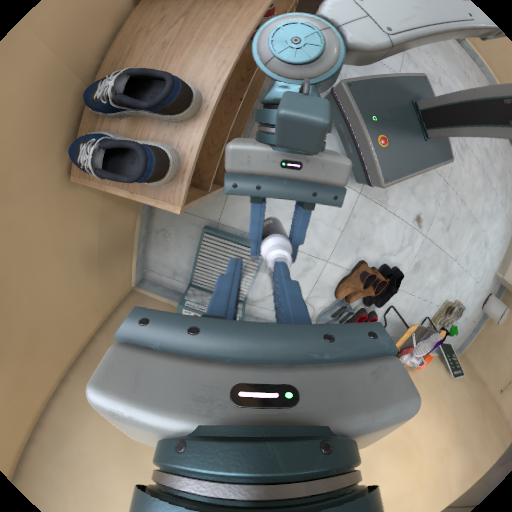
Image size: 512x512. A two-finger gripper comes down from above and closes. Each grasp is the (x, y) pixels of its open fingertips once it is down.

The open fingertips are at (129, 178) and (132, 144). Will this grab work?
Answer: No

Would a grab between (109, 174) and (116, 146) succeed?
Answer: No

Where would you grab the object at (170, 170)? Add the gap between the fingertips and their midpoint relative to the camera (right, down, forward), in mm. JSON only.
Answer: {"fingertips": [[117, 185], [127, 134]], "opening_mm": 90, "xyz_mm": [-228, -162, 261]}

